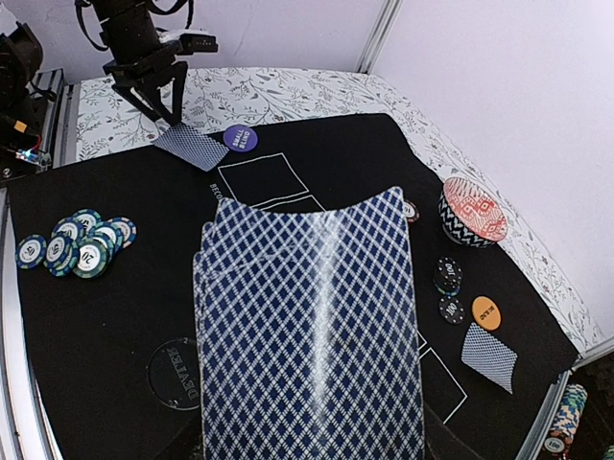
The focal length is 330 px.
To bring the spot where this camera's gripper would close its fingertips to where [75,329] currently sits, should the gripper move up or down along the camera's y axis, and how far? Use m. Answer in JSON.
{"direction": "down", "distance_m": 0.034}

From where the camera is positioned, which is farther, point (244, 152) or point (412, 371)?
point (244, 152)

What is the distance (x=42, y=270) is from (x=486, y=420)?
18.69 inches

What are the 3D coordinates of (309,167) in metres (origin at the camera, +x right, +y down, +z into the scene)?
(0.001, -0.082, 0.439)

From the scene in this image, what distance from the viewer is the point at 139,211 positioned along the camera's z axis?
1.032 ft

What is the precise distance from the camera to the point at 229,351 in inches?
2.74

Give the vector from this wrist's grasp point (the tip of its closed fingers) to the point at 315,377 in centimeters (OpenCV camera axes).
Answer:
(0.0, -1.9, -2.4)

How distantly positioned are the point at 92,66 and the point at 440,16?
73.7 cm

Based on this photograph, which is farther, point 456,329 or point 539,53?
point 539,53

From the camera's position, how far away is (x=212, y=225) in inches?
3.51

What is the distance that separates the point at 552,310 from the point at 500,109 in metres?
0.391

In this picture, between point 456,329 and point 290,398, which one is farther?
point 456,329

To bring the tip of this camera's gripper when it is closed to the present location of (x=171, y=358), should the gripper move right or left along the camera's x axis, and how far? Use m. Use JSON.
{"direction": "left", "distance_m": 0.114}

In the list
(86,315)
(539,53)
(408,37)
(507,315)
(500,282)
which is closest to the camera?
(86,315)

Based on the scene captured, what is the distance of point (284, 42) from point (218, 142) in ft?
1.365

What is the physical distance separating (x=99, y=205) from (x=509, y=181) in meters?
0.687

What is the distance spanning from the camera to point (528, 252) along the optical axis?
1.614ft

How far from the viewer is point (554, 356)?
0.351 meters

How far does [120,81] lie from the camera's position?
30.6 cm

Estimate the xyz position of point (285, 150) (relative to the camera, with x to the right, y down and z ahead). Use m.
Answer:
(-0.032, -0.106, 0.442)

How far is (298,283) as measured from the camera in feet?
0.269

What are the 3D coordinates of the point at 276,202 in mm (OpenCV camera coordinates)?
(-38, -30, 383)

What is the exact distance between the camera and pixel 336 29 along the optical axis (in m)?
0.689

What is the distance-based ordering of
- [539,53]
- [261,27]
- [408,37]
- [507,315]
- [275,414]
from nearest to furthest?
[275,414]
[507,315]
[539,53]
[261,27]
[408,37]

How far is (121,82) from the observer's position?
1.006 feet

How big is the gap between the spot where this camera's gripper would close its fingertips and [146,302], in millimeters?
222

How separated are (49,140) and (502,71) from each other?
0.786 metres
